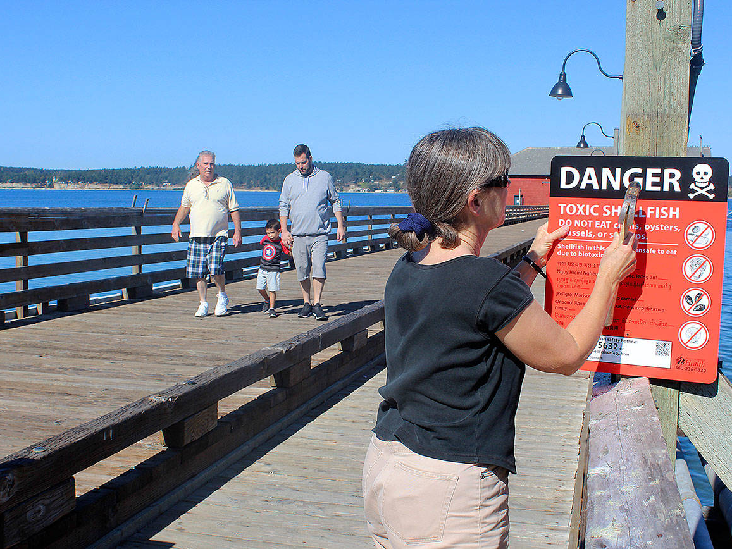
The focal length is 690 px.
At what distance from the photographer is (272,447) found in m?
4.56

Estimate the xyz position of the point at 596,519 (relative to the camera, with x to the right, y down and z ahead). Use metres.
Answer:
(0.61, 0.65, 1.82)

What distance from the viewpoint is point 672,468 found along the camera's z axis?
2.00 meters

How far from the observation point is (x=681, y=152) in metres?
2.45

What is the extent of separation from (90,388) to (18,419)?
2.61 ft

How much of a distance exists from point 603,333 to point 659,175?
1.87 feet

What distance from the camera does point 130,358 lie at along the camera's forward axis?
6.32 meters

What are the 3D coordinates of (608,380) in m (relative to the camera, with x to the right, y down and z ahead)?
(0.91, 0.40, 2.59)

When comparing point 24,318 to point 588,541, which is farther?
point 24,318

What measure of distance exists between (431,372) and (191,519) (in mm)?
2278

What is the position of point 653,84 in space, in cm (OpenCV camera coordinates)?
(102, -68, 246)

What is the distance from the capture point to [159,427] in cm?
342

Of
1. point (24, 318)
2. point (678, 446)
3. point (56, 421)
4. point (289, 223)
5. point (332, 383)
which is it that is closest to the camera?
point (56, 421)

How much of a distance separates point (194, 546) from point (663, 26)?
9.59 feet

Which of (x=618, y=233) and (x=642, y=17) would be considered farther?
(x=642, y=17)

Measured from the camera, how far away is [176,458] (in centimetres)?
373

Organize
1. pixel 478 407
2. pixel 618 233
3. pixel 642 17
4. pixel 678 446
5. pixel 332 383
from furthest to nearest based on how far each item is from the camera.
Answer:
pixel 678 446 → pixel 332 383 → pixel 642 17 → pixel 618 233 → pixel 478 407

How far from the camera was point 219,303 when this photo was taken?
866 centimetres

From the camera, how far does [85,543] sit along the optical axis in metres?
3.06

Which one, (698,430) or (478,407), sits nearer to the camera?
(478,407)

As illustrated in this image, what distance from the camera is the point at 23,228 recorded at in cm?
810

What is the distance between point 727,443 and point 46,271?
7984mm

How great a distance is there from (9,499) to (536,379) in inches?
191
